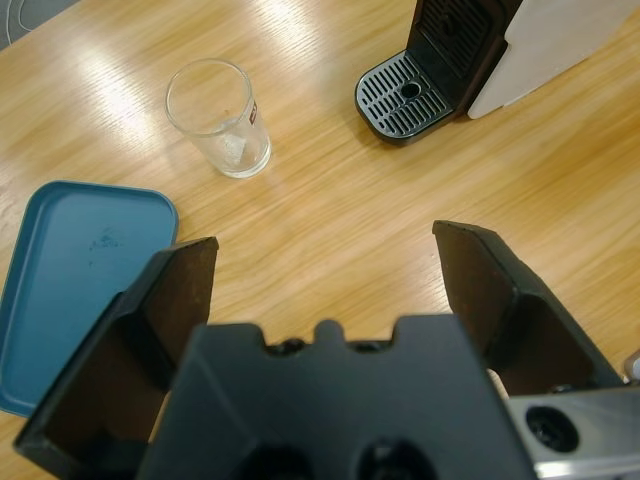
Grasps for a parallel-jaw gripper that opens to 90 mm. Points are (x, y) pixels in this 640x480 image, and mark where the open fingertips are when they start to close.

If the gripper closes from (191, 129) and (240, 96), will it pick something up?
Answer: No

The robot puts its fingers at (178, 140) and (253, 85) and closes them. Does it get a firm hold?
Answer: Yes

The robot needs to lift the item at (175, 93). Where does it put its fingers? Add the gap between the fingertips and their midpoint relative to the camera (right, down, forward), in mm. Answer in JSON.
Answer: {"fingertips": [[174, 139], [260, 88]], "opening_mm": 90, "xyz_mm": [-98, -131, 266]}

